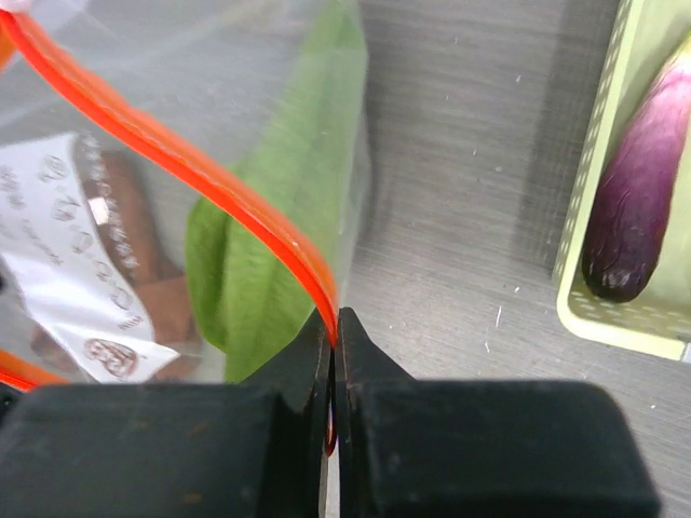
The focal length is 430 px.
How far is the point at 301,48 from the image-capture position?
1.155 feet

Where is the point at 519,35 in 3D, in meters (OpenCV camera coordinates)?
(0.127, -0.162, 0.296)

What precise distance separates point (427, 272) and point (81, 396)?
1.047 ft

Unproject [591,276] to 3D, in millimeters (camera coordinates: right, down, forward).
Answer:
(160, 8, 268)

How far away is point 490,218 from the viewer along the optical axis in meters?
0.319

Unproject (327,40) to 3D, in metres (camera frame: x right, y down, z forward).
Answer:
(-0.009, -0.175, 0.331)

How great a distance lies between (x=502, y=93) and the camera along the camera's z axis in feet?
1.000

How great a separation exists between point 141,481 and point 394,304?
32.8 centimetres

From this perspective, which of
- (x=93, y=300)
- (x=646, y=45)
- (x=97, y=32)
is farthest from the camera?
(x=97, y=32)

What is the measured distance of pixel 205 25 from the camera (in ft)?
1.232

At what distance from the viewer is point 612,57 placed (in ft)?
0.793

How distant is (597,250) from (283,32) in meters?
0.296

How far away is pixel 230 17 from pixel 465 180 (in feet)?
0.816

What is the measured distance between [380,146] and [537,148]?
4.53 inches

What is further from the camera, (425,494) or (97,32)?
(97,32)

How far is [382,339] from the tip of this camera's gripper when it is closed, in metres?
0.218

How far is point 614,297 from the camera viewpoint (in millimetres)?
261

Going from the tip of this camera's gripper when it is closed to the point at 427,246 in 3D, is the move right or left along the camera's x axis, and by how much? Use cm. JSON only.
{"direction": "right", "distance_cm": 7.1}

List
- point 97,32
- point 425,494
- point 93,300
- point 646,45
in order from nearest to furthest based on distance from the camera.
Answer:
point 425,494 < point 646,45 < point 93,300 < point 97,32

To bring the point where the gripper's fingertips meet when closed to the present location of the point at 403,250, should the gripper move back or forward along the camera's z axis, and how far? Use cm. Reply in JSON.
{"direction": "forward", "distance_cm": 19.3}

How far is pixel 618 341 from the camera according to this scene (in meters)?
0.230

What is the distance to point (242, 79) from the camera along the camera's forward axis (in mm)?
375

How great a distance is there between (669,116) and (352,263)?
23.2 centimetres

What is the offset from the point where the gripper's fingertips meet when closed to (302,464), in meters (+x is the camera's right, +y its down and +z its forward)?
(-0.003, 0.010, -0.091)

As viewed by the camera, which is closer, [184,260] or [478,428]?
[478,428]

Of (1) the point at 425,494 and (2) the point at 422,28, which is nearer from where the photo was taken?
(1) the point at 425,494

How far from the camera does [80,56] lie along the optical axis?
415 millimetres
